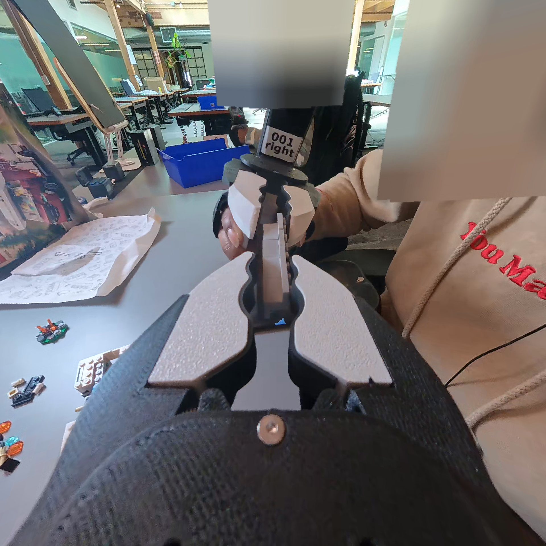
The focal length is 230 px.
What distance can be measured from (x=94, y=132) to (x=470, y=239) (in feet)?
14.971

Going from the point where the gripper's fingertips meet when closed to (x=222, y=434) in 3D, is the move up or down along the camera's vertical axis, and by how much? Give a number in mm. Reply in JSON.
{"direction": "down", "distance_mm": 43}

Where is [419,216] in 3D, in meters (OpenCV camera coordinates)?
(0.170, -0.066, 0.266)

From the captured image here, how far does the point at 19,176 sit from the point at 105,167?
1.643 feet

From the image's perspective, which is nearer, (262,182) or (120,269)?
(262,182)

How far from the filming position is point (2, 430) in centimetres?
22.0

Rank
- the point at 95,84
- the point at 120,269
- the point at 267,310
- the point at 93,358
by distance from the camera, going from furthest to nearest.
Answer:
1. the point at 95,84
2. the point at 120,269
3. the point at 93,358
4. the point at 267,310

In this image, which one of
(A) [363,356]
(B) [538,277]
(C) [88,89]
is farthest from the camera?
(C) [88,89]

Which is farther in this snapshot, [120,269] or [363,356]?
[120,269]

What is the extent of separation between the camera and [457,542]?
0.120 feet

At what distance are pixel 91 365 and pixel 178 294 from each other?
136mm

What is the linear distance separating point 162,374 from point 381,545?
0.058m

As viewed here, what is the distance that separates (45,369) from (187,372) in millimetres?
329

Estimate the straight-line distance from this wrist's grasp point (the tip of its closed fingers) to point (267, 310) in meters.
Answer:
0.038

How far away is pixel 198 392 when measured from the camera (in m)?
0.062

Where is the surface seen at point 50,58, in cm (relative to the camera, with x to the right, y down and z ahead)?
(-393.7, -379.1, 405.3)

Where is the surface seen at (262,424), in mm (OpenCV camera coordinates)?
(-2, 34, 51)

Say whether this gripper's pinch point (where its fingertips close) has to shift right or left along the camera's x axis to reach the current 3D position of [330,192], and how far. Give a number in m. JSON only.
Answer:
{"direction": "right", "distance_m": 0.097}

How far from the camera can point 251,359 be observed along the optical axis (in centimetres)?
7.6

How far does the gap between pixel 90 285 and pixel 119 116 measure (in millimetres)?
1068

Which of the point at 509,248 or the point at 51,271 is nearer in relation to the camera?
the point at 509,248

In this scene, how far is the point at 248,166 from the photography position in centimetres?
22.3

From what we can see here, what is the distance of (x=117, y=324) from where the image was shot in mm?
316

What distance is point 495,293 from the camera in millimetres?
184

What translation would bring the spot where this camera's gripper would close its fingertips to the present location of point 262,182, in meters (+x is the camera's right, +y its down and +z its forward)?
(-0.009, -0.069, 0.054)

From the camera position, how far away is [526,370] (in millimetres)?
158

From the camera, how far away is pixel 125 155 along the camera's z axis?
4.075 feet
